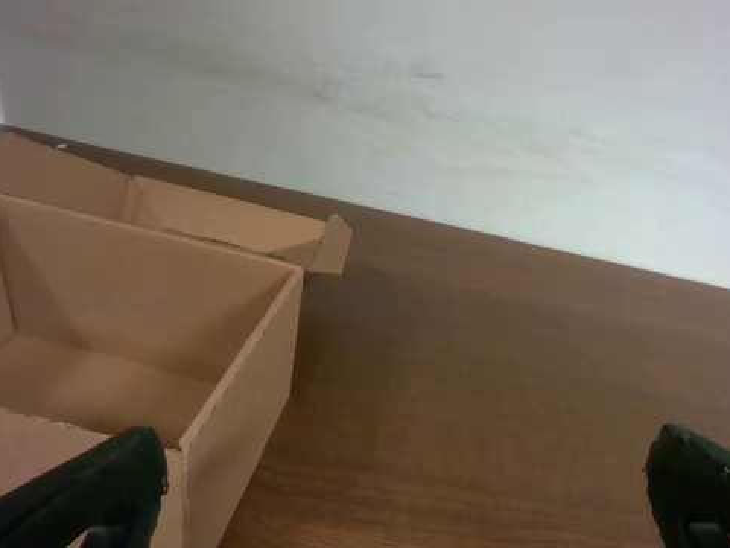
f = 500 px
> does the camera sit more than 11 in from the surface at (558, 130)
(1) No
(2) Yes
(2) Yes
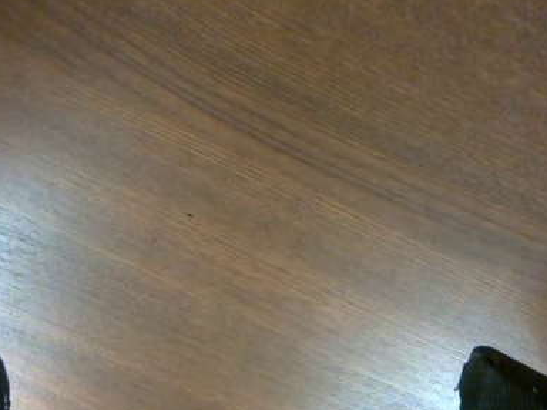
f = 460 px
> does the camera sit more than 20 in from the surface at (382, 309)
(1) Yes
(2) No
(2) No
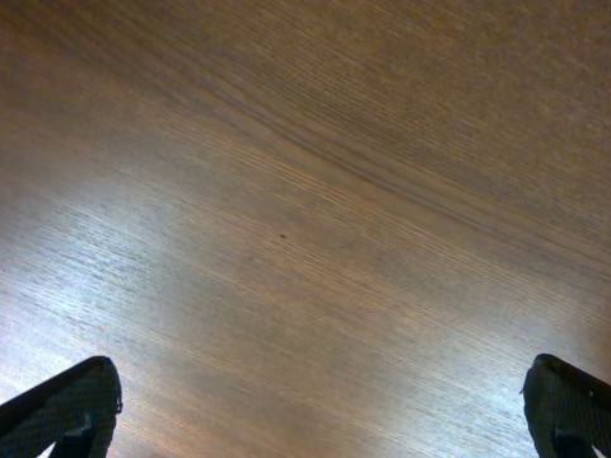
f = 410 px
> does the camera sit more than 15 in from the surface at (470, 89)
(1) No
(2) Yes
(1) No
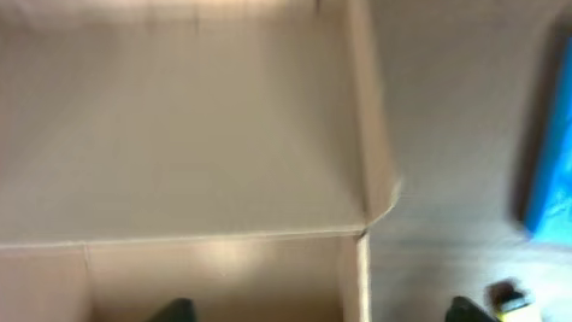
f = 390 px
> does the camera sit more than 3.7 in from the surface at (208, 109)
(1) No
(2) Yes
(2) Yes
